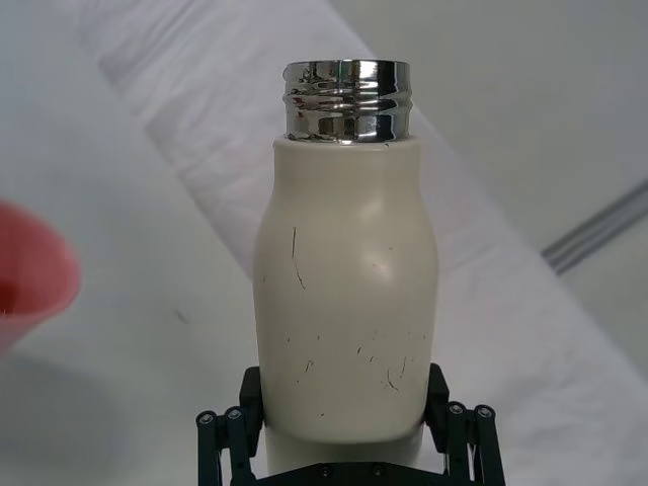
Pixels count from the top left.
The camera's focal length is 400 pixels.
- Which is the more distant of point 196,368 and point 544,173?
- point 544,173
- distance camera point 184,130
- About 61.1 cm from the camera.
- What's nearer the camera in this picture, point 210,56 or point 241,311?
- Point 241,311 is nearer the lens.
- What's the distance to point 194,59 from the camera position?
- That's 60.0 cm.
